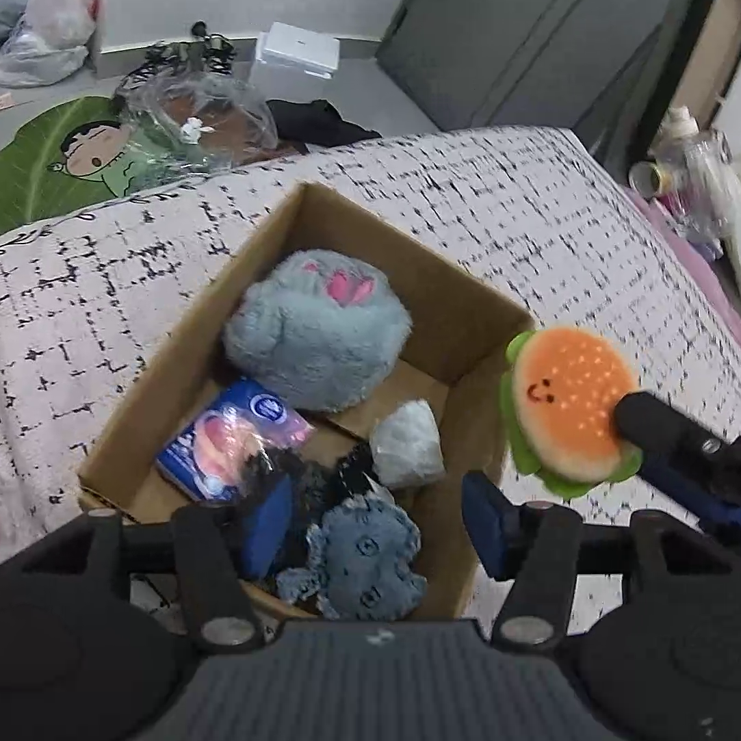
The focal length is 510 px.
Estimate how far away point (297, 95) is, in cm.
111.3
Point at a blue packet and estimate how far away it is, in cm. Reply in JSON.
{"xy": [248, 421], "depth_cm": 25.3}
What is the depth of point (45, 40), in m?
0.80
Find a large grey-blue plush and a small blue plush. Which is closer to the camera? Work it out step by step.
Large grey-blue plush: pixel (320, 331), depth: about 25.2 cm
Small blue plush: pixel (366, 544), depth: about 21.6 cm
Depths: 21.6 < 25.2
Answer: small blue plush
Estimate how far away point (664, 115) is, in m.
0.65
